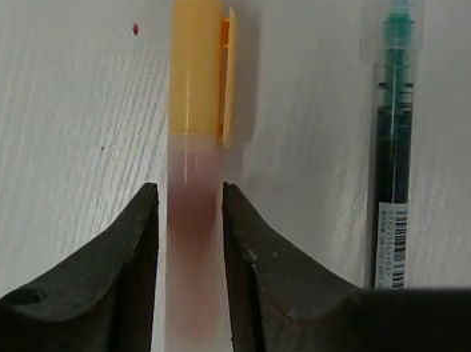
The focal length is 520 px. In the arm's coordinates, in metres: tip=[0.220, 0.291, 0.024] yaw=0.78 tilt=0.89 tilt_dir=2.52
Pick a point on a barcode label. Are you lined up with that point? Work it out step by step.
Barcode label: at (391, 238)
Going straight down, the gripper lands at: (190, 196)
Error right in the picture ≈ 0.057 m
Error up in the picture ≈ -0.011 m
Picture right, in the arm's axes = (cos(yaw), sin(yaw)) = (cos(0.78), sin(0.78)) = (0.711, 0.703)
Picture up, in the arm's axes = (-sin(yaw), cos(yaw)) = (-0.703, 0.711)
Move = error right × picture right + error up × picture up = 0.057 × (0.711, 0.703) + (-0.011) × (-0.703, 0.711) = (0.048, 0.032) m
Goal = tip + move = (0.220, 0.291) + (0.048, 0.032) = (0.268, 0.323) m
Length of the move = √(0.048² + 0.032²) = 0.058 m
Lined up (within 0.02 m)? 0.058 ≥ 0.02, so no
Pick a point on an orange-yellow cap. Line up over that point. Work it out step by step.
Orange-yellow cap: at (202, 31)
Going straight down, the gripper lands at: (190, 196)
Error right in the picture ≈ 0.004 m
Error up in the picture ≈ 0.048 m
Picture right, in the arm's axes = (cos(yaw), sin(yaw)) = (cos(0.78), sin(0.78)) = (0.711, 0.703)
Picture up, in the arm's axes = (-sin(yaw), cos(yaw)) = (-0.703, 0.711)
Move = error right × picture right + error up × picture up = 0.004 × (0.711, 0.703) + 0.048 × (-0.703, 0.711) = (-0.031, 0.037) m
Goal = tip + move = (0.220, 0.291) + (-0.031, 0.037) = (0.189, 0.328) m
Length of the move = √((-0.031)² + 0.037²) = 0.048 m
Lined up to begin with (within 0.02 m)? 0.048 ≥ 0.02, so no
